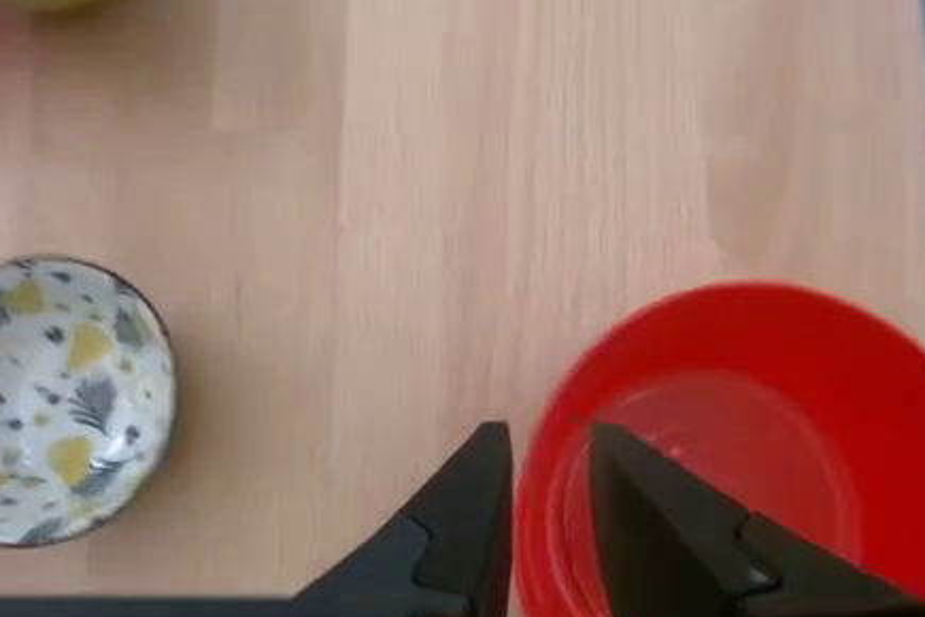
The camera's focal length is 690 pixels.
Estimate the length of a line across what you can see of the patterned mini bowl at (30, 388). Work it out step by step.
Real size ≈ 12.5 cm
Edges: (29, 256), (29, 545)
Size in the image = 545 − 256 = 289 px
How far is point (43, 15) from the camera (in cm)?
38.7
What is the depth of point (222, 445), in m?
0.351
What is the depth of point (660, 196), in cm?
22.6
